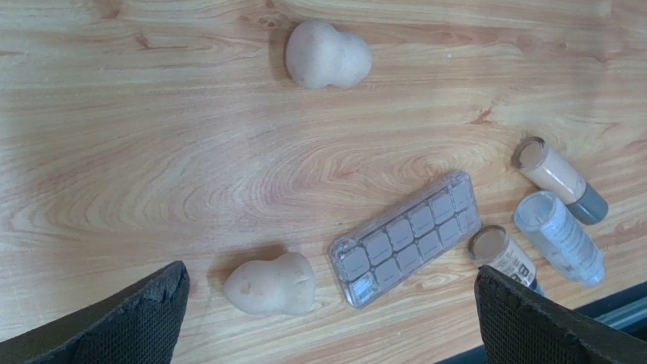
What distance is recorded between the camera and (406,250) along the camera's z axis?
36.2 cm

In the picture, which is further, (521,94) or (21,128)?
(521,94)

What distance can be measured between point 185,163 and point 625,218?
0.471m

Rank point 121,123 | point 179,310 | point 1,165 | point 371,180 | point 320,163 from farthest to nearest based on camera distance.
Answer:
point 371,180
point 320,163
point 121,123
point 1,165
point 179,310

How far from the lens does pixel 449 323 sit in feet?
1.350

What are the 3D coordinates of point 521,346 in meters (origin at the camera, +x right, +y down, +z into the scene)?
(0.045, 0.038, 0.109)

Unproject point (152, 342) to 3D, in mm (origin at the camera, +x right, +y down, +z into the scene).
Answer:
(-42, 39, 118)

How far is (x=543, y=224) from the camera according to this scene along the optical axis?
40.2cm

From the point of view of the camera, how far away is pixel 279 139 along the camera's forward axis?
31.5 centimetres

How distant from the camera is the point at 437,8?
1.188 ft

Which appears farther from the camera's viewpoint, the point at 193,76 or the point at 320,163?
the point at 320,163

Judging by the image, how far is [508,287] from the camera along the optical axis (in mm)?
121

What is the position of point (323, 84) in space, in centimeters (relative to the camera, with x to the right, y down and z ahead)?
(0.0, -5.7, 29.6)

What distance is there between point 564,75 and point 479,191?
13.8cm

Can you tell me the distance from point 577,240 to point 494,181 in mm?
90

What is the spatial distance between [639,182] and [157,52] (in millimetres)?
505

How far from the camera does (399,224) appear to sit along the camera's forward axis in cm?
35.6

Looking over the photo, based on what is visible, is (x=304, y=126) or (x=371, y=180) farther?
(x=371, y=180)

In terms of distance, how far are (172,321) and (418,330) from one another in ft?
0.984

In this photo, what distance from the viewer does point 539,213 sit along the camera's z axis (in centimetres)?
41.2

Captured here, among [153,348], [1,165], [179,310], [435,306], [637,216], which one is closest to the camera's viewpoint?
[153,348]

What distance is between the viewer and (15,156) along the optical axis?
0.812 feet

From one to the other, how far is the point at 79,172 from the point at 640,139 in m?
0.530
